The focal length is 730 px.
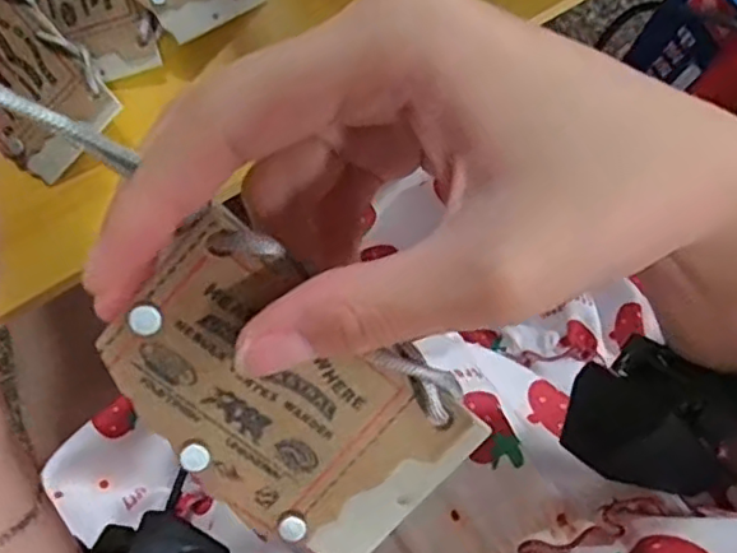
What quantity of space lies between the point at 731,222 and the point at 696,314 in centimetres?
5.0

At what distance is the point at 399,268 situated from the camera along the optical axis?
0.144 meters

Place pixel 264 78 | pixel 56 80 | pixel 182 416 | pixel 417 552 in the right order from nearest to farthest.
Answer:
pixel 264 78 < pixel 182 416 < pixel 417 552 < pixel 56 80

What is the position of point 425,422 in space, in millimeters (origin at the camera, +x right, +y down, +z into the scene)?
(14, 35, 174)

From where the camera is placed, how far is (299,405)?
0.169 meters

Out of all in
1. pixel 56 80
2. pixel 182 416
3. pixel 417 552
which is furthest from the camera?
pixel 56 80

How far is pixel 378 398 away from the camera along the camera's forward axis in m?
0.170

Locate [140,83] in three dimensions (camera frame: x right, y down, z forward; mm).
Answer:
(-108, -91, 349)

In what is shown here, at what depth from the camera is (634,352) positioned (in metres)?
0.248

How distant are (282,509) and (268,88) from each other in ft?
0.325

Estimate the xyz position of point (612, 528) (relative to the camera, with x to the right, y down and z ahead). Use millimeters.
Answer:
(77, 79, 227)

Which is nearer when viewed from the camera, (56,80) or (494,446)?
(494,446)

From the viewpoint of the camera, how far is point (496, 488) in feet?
0.836

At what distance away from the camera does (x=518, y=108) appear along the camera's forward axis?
0.139 metres

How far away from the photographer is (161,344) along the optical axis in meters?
0.160

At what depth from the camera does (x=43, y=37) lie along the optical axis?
1.088 feet

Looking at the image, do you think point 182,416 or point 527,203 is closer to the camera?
point 527,203

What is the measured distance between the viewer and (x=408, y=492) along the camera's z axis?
0.587ft

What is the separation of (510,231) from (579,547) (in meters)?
0.134

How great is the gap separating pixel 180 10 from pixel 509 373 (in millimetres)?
220

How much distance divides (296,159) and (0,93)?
6.2 centimetres
